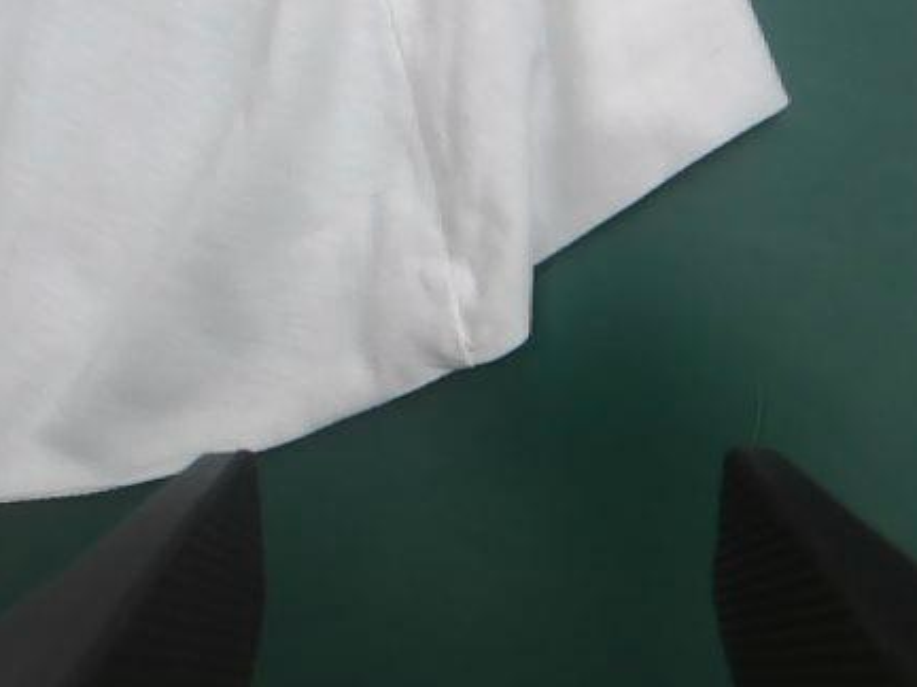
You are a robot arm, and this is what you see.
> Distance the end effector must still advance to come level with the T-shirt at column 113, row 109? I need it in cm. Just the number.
14.2
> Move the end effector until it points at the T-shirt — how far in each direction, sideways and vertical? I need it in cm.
left 8.6 / up 1.6
